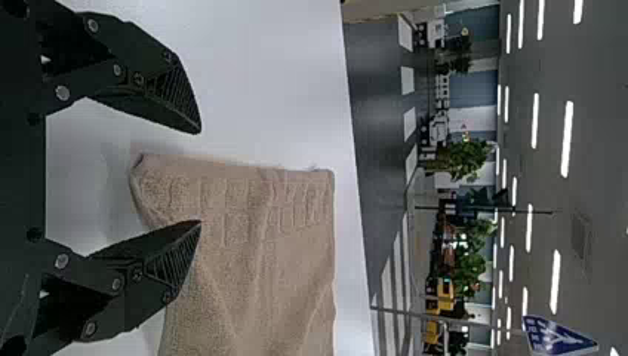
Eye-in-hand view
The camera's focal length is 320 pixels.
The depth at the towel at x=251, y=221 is 0.3 metres.
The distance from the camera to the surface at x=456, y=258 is 8.1 metres.
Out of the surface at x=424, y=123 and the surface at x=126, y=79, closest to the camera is the surface at x=126, y=79.
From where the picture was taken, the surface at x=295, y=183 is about 0.4 metres away.
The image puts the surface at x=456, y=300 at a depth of 7.7 metres.
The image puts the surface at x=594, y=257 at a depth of 4.1 metres.
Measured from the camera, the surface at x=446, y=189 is 8.6 metres away.
